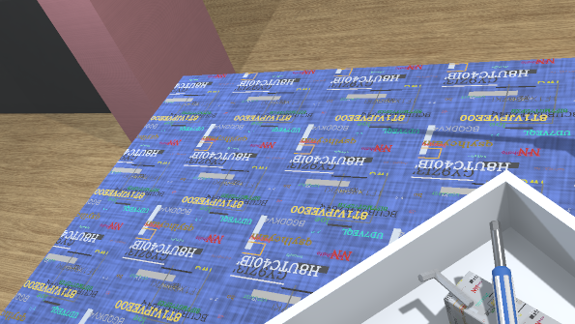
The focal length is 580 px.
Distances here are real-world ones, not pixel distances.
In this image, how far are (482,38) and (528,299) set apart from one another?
5.320 ft

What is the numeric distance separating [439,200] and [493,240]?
17.3 centimetres

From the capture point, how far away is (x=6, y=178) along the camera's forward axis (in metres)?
2.392

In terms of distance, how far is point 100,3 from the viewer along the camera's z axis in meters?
1.725

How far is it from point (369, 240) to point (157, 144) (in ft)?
1.502

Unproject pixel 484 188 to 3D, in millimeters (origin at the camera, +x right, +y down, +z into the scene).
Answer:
(200, 27, 594)

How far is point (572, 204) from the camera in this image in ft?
2.091

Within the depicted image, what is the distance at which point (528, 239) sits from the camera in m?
0.616

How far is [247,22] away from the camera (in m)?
2.705

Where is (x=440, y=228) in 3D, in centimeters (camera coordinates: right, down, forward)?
(15.3, 6.7, 58.4)

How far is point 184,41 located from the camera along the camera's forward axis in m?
2.073

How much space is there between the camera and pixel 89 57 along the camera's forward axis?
1.882 m

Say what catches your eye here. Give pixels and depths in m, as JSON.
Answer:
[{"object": "hex key", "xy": [447, 284], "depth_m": 0.546}, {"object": "screwdriver", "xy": [503, 290], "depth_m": 0.502}]

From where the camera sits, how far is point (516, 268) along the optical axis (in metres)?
0.598
